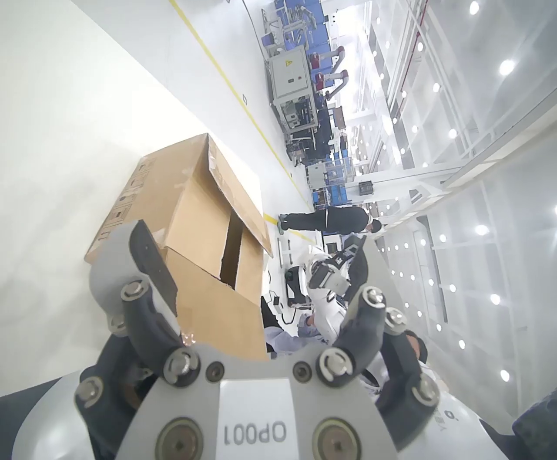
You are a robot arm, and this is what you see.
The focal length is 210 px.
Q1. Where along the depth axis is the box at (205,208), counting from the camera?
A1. 33 cm

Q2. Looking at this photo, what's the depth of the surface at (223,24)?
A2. 254 cm

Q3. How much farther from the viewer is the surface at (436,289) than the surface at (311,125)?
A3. 131 cm

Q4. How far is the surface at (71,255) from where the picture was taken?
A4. 28 cm

